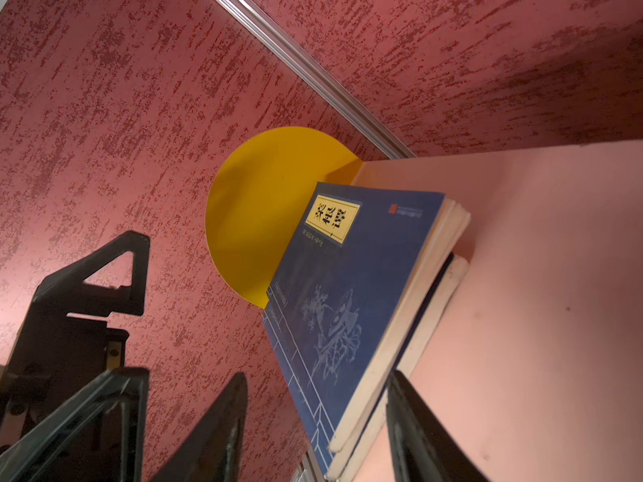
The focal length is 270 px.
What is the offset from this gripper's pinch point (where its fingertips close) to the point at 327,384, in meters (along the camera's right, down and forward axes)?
(0.008, 0.029, 0.063)

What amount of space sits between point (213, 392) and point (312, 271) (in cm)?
56.9

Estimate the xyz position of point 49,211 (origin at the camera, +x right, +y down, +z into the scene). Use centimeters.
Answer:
(-48.9, -4.9, 46.9)

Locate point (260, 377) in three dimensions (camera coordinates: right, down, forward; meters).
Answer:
(-0.153, 0.315, 0.674)

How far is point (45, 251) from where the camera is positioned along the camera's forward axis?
0.48m

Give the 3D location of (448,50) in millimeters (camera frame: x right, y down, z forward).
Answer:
(176, -248, 378)

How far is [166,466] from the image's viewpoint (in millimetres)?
61

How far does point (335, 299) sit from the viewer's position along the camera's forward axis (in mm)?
183

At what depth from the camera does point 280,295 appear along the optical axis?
0.886 feet

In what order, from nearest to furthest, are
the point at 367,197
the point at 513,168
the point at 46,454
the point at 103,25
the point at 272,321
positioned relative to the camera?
the point at 46,454, the point at 513,168, the point at 367,197, the point at 272,321, the point at 103,25

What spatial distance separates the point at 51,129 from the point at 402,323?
636 millimetres

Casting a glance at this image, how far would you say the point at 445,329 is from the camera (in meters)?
0.15

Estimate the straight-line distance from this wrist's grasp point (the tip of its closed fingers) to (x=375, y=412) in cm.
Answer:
7.0

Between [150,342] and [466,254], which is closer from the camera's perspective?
[466,254]

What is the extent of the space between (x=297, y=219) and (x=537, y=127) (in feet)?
1.29

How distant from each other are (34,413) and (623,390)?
0.27m

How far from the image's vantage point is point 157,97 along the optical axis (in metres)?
0.50

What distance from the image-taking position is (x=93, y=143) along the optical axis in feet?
1.56

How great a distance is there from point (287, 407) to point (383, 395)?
26.51 inches

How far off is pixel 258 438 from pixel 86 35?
2.888ft

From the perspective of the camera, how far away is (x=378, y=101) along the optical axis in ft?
1.90

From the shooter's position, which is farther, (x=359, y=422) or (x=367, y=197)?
(x=367, y=197)

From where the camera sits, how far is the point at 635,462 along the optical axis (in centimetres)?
8.2

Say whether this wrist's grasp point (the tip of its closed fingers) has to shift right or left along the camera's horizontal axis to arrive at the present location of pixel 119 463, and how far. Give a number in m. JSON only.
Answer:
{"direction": "left", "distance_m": 0.100}

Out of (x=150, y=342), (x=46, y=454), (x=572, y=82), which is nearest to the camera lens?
(x=46, y=454)

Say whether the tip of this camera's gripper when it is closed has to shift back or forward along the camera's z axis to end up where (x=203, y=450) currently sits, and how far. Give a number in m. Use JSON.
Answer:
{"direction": "back", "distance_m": 0.031}

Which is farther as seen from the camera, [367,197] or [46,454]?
[367,197]
